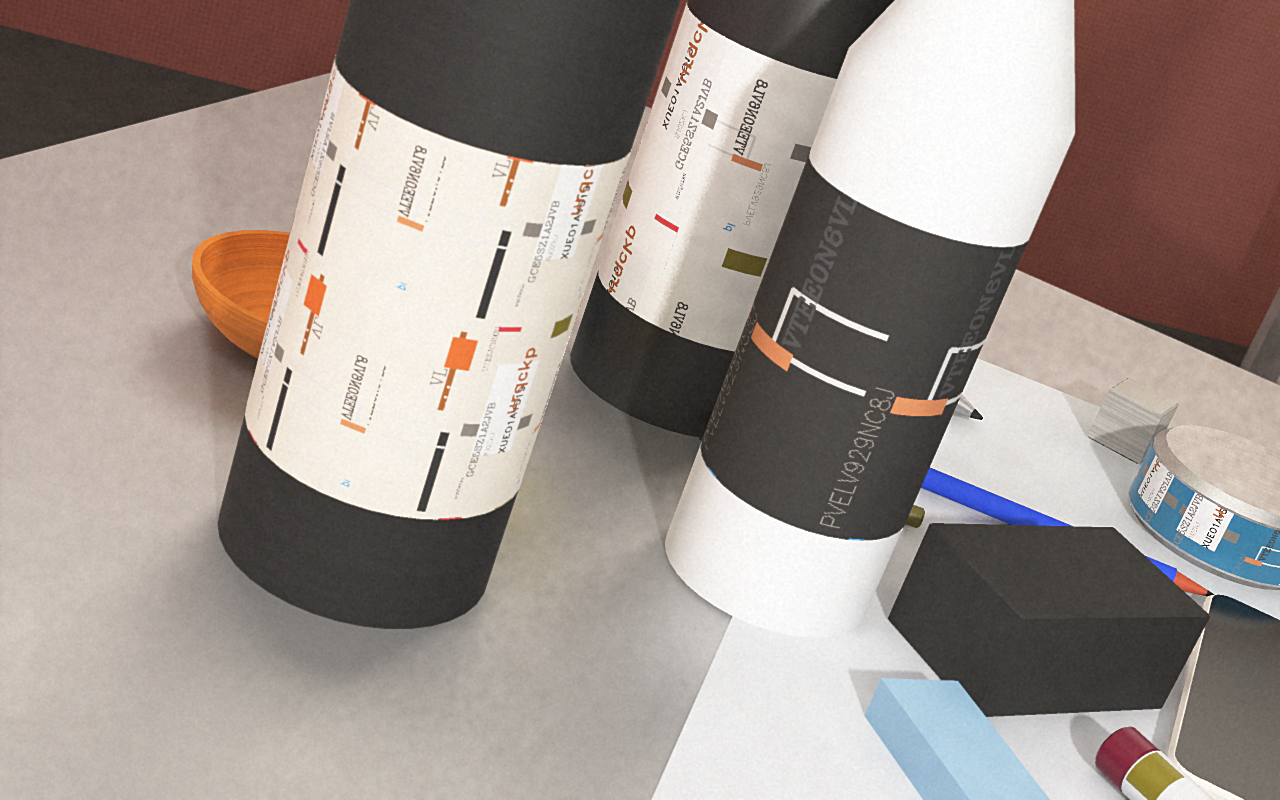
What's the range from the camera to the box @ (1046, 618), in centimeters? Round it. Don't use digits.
Sixty-two centimetres

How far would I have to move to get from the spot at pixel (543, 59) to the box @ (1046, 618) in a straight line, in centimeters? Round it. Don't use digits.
Twenty-six centimetres

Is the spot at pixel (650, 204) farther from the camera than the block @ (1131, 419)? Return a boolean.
False

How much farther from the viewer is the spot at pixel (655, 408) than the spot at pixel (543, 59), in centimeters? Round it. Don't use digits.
Twenty-six centimetres

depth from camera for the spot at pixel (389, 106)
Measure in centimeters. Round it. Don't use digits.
Fifty centimetres

